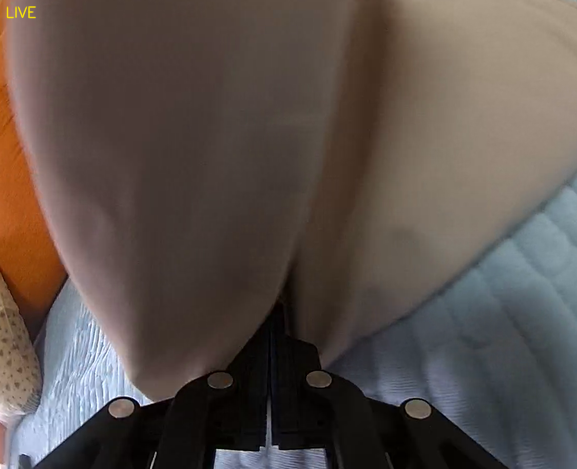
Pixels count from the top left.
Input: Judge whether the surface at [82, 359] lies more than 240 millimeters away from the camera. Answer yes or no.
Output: Yes
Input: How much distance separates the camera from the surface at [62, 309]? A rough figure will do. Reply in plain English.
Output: Roughly 570 millimeters from the viewpoint.
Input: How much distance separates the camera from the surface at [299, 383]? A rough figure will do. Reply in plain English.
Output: That's 80 millimeters.
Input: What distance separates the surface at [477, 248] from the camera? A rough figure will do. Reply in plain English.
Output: Roughly 115 millimeters from the viewpoint.
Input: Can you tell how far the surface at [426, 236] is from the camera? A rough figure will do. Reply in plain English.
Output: I'd say 122 millimeters.
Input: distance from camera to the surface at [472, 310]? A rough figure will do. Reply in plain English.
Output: 106 millimeters, roughly.
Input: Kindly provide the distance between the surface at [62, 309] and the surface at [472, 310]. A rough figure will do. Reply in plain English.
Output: roughly 745 millimeters
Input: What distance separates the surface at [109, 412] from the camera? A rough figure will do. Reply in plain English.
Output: 59 millimeters from the camera.
